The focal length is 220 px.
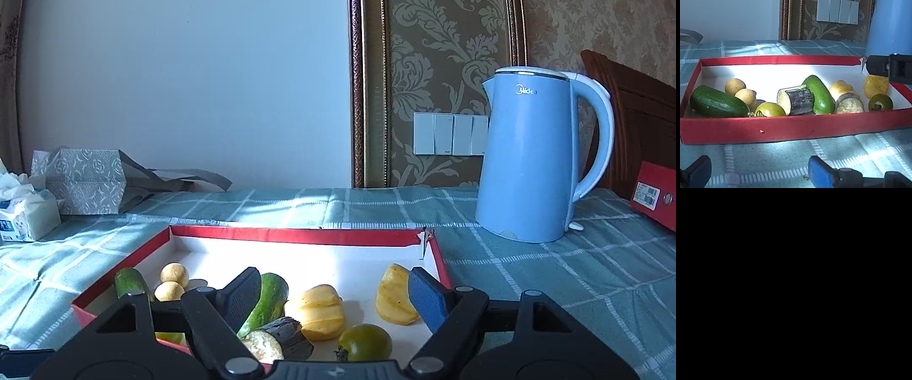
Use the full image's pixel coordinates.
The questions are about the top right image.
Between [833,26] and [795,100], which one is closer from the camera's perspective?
[795,100]

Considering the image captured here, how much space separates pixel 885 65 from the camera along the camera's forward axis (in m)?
0.19

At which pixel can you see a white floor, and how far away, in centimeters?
(772, 78), 35.6 centimeters

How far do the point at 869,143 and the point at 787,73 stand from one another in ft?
0.63

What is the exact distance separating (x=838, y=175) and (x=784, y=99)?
0.16 meters

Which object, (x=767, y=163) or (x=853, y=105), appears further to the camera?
(x=853, y=105)

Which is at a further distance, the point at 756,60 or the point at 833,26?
the point at 833,26

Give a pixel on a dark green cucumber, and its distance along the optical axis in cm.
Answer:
(719, 101), 23.1 cm

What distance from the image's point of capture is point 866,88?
12.96 inches

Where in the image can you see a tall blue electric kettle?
[898,17]

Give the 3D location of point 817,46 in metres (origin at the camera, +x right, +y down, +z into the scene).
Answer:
(0.063, -0.134, 0.606)

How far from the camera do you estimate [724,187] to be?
0.16 meters

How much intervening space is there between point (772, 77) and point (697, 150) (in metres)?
0.19

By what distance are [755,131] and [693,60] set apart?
295 mm

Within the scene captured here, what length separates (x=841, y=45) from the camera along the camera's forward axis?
0.63 meters

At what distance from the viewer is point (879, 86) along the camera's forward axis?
1.052ft

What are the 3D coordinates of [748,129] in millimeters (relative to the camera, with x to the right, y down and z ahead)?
(-45, 34, 204)

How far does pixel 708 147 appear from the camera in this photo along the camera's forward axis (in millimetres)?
200

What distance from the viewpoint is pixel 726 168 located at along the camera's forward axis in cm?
18.1

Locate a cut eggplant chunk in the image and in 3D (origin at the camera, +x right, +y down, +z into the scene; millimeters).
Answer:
(796, 100), at (0, 7, 249)

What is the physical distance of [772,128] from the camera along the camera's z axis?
0.689 ft
